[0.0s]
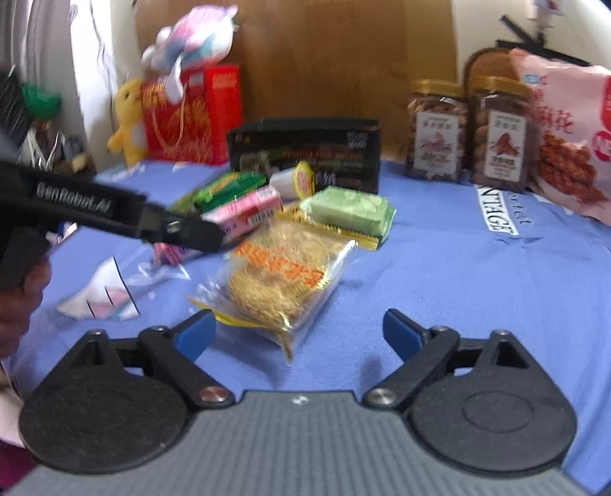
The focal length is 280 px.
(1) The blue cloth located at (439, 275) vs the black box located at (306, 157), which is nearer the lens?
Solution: The blue cloth
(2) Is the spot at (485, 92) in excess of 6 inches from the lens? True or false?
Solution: True
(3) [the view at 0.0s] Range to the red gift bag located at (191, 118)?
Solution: 19.2 inches
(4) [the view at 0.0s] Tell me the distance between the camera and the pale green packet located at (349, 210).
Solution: 10.2 inches
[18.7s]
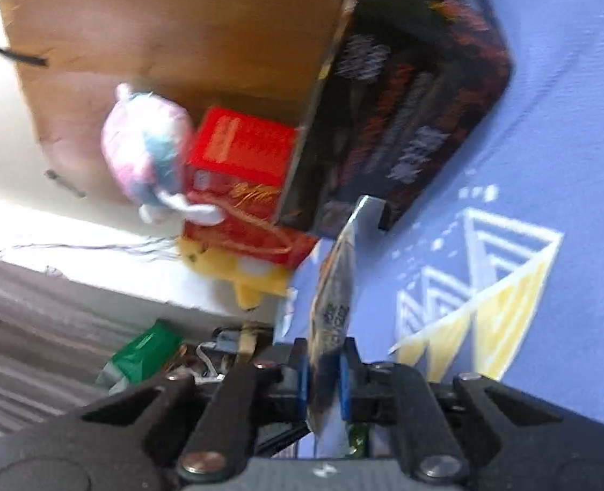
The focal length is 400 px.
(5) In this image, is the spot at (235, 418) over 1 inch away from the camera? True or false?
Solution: True
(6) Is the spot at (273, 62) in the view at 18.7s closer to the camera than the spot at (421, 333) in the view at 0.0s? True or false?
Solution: False
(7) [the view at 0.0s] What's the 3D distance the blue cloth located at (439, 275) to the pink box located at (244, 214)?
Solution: 6.9 inches
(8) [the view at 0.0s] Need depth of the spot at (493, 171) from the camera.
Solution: 13.1 inches
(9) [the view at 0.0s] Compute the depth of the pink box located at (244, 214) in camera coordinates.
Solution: 10.1 inches
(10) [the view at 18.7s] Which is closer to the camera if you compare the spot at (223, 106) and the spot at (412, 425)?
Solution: The spot at (412, 425)
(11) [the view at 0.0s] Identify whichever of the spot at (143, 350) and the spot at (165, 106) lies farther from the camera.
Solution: The spot at (165, 106)
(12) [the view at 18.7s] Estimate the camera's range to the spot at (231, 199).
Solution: 20.1 inches
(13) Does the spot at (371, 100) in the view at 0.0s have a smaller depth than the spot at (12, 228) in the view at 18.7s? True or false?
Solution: True
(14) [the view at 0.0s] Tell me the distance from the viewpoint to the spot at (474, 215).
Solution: 11.3 inches
